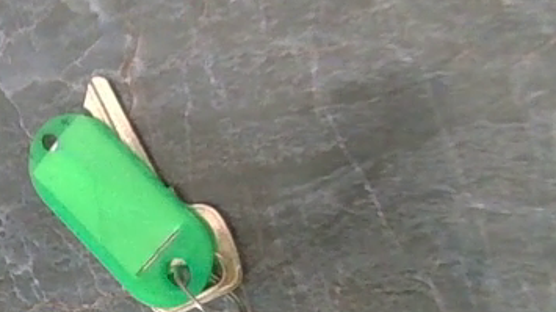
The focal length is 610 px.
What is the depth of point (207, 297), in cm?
12.7
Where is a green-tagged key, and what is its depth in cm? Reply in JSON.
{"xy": [102, 190], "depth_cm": 12.6}
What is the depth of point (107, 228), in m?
0.127
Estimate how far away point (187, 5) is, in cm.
12.3
